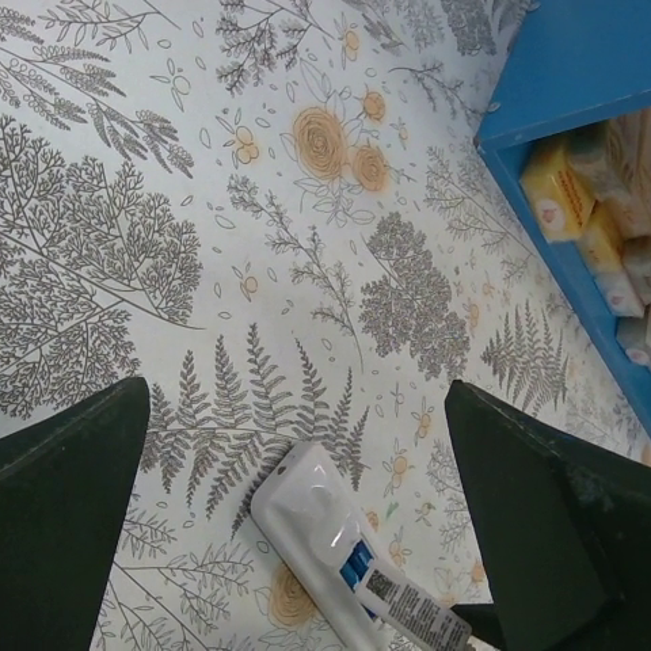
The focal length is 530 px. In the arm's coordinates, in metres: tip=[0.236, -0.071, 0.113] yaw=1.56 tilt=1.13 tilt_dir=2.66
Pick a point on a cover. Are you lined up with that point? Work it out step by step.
Cover: pixel (419, 623)
Where the gripper would land if lowered vertically: (138, 382)
Offset right in the picture: about 0.115 m
Offset up in the picture: about -0.114 m
Picture right, in the arm's axes = (cos(yaw), sin(yaw)) = (cos(1.56), sin(1.56)) = (0.011, 1.000)
Picture up, in the arm's axes = (-sin(yaw), cos(yaw)) = (-1.000, 0.011)
Move = offset right * picture right + offset up * picture up = 0.115 * (0.011, 1.000) + (-0.114) * (-1.000, 0.011) = (0.115, 0.114) m
Goal = tip + move = (0.236, -0.071) + (0.115, 0.114) = (0.351, 0.043) m
Distance to move = sqrt(0.115^2 + 0.114^2) = 0.162 m
Lined up (within 0.02 m)? 0.162 >= 0.02, so no
